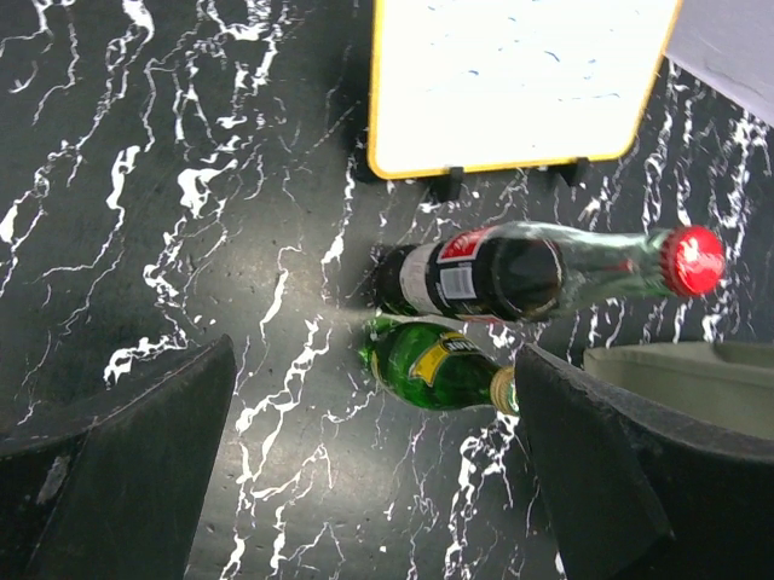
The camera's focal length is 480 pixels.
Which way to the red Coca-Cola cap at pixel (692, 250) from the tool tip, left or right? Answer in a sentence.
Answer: To center on the red Coca-Cola cap at pixel (692, 250), the arm must translate right.
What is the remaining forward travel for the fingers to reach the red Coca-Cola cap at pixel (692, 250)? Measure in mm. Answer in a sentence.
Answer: The fingertips would come level with the red Coca-Cola cap at pixel (692, 250) after a forward move of 42 mm.
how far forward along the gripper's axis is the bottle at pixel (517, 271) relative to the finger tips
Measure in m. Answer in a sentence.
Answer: Only counting the approach direction, the bottle at pixel (517, 271) is forward of the fingertip plane by 0.089 m.
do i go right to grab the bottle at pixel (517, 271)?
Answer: Yep.
